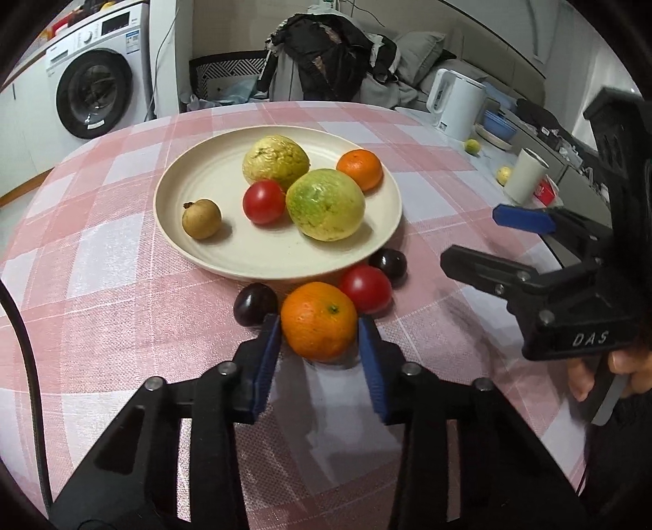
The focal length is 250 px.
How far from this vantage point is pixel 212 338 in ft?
0.42

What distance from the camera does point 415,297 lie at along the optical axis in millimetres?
163

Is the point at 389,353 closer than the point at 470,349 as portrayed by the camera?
Yes

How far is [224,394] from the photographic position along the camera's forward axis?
6.6 centimetres

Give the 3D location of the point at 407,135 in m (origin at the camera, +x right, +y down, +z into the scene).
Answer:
(0.140, -0.194, 0.354)

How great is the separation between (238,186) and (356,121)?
25.0cm

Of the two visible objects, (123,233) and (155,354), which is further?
(123,233)

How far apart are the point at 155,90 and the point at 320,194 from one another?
1334 millimetres

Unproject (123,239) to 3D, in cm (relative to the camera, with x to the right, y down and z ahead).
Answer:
(-16.4, -1.3, 16.2)

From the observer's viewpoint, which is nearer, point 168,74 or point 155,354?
point 155,354

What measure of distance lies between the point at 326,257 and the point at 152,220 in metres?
0.15

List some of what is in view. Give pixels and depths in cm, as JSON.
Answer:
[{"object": "tomato", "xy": [366, 288], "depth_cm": 13.6}, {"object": "white cup", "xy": [527, 175], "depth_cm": 40.6}, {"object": "white kettle", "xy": [456, 104], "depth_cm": 59.8}, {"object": "cream plate", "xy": [212, 175], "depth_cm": 21.3}]

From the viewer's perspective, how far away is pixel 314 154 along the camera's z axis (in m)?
0.25

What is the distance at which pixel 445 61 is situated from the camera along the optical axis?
3.650 feet

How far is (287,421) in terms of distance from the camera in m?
0.11

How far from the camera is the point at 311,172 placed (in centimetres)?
15.7

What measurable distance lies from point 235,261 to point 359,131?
10.84 inches

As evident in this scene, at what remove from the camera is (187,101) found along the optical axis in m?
1.02
